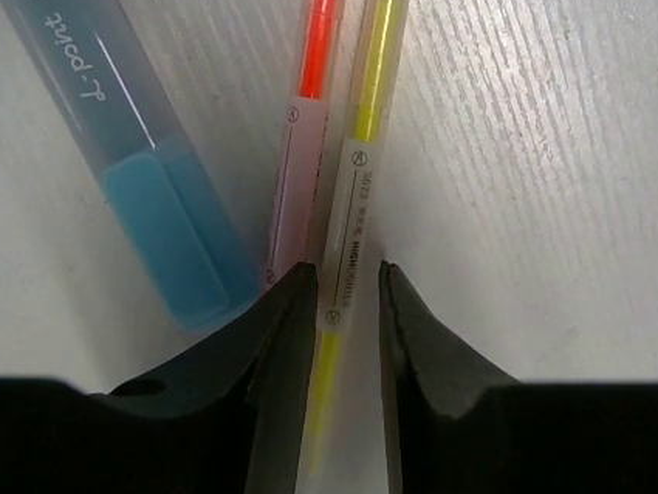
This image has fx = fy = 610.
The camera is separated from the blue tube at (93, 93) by 13.7 cm.
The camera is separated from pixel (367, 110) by 14.5 cm.
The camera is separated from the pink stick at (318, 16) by 13.7 cm.
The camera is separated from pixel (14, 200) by 16.0 cm.
